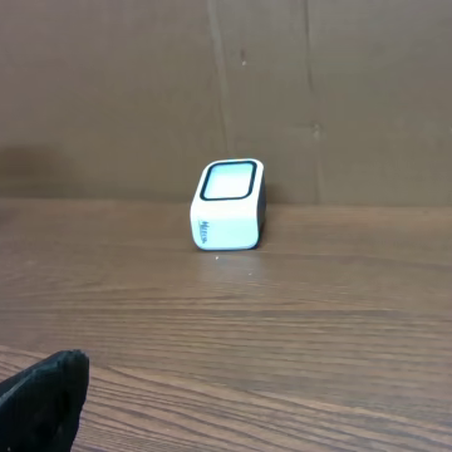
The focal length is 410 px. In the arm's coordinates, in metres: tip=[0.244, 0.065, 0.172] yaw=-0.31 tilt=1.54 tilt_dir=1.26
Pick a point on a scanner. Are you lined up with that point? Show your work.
Scanner: pixel (230, 205)
Where the gripper would land if it went straight down: below the picture
Gap right in the picture ≈ -0.085 m
Gap up in the picture ≈ 0.412 m
Picture right, in the arm's axes = (cos(yaw), sin(yaw)) = (cos(-0.31), sin(-0.31)) = (0.952, -0.305)
Picture up, in the arm's axes = (-sin(yaw), cos(yaw)) = (0.305, 0.952)
Move = gap right × picture right + gap up × picture up = -0.085 × (0.952, -0.305) + 0.412 × (0.305, 0.952) = (0.045, 0.418) m
Goal = tip + move = (0.244, 0.065) + (0.045, 0.418) = (0.289, 0.483) m
Distance to move = √(0.045² + 0.418²) = 0.420 m
Lined up (within 0.02 m)? 0.420 ≥ 0.02, so no
